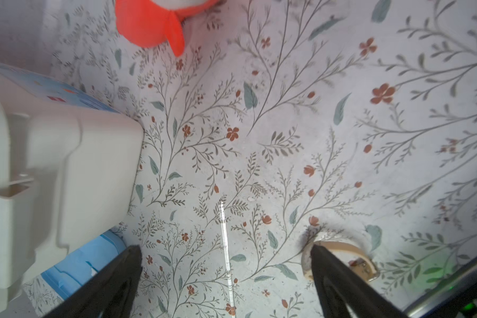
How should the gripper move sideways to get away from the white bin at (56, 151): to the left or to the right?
Right
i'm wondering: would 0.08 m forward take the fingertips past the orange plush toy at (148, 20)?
No
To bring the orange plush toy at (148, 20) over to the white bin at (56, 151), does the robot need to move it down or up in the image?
Down
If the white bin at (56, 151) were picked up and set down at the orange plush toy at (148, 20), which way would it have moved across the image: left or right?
Right
